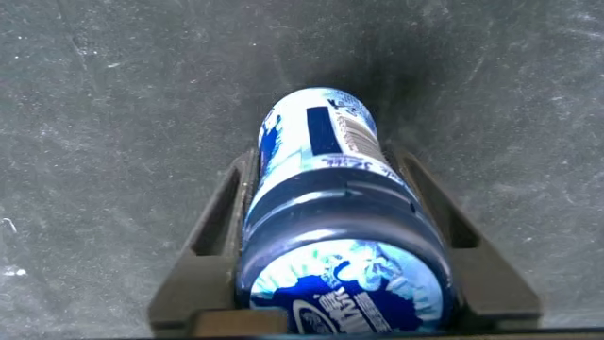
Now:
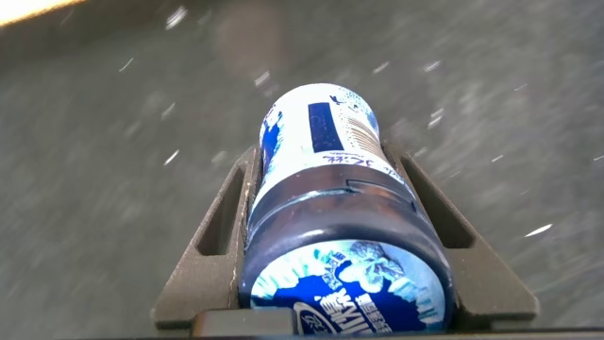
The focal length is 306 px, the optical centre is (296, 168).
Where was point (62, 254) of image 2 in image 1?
[297, 44]
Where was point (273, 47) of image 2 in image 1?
out of view
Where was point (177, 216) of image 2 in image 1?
[494, 51]
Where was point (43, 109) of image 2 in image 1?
out of view
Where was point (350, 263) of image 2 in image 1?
moved
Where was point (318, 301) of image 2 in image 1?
moved
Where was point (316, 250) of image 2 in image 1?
moved
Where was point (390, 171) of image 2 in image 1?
on the gripper
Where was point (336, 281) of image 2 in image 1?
moved
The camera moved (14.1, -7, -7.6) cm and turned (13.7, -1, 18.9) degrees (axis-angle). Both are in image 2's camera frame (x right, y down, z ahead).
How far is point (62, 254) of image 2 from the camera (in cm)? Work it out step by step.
In image 1: (297, 44)
Lens distortion: small
With the camera's turn undone = (297, 44) rotated by (-13.7, 1, -18.9) degrees = (276, 127)
Disparity in x = 276 - 62 = 214 px
Pixels from centre = 276 - 296 = -20 px
Depth = (focal length * move right - pixels from centre * move ahead) / disparity = (306 * 14.1 - (-20) * (-7.6)) / 214 = (4314.6 - 152) / 214 = 4162.6 / 214 = 19.5 cm
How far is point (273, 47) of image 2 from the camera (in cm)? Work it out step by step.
In image 1: out of view, so can't triangulate
Depth ≈ 18.2 cm
